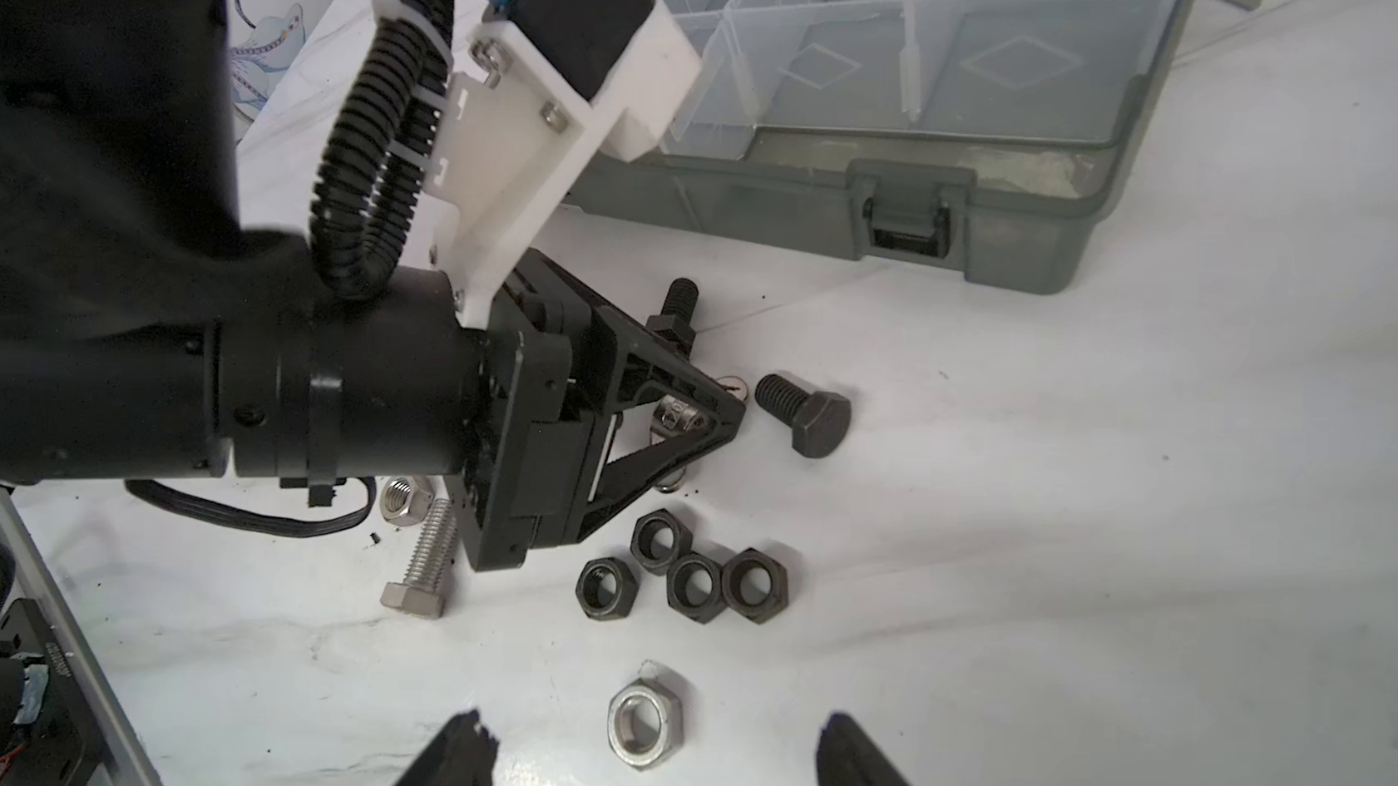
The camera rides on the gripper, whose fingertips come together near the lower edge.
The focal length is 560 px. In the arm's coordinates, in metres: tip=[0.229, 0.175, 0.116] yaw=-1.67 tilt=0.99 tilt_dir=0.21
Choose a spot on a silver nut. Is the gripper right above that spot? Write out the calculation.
Silver nut: pixel (644, 728)
Where the gripper would land: (776, 728)
Offset right in the image ~ -0.046 m
Offset up in the image ~ 0.000 m
Image right, in the arm's axes = (cos(yaw), sin(yaw)) = (cos(-1.67), sin(-1.67)) = (-0.099, -0.995)
Image up, in the arm's axes = (-sin(yaw), cos(yaw)) = (0.995, -0.099)
Move = offset right * image right + offset up * image up = -0.046 * (-0.099, -0.995) + 0.000 * (0.995, -0.099) = (0.005, 0.046) m
New position = tip + move = (0.229, 0.175) + (0.005, 0.046) = (0.234, 0.221) m
Length of the move = sqrt(0.005**2 + 0.046**2) = 0.046 m
Lined up (within 0.02 m)? 0.046 >= 0.02, so no
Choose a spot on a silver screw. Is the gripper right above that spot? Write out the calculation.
Silver screw: pixel (424, 559)
Where the gripper would land: (776, 728)
Offset right in the image ~ -0.148 m
Offset up in the image ~ 0.064 m
Image right, in the arm's axes = (cos(yaw), sin(yaw)) = (cos(-1.67), sin(-1.67)) = (-0.099, -0.995)
Image up, in the arm's axes = (-sin(yaw), cos(yaw)) = (0.995, -0.099)
Move = offset right * image right + offset up * image up = -0.148 * (-0.099, -0.995) + 0.064 * (0.995, -0.099) = (0.078, 0.141) m
New position = tip + move = (0.229, 0.175) + (0.078, 0.141) = (0.307, 0.316) m
Length of the move = sqrt(0.078**2 + 0.141**2) = 0.161 m
Lined up (within 0.02 m)? 0.161 >= 0.02, so no
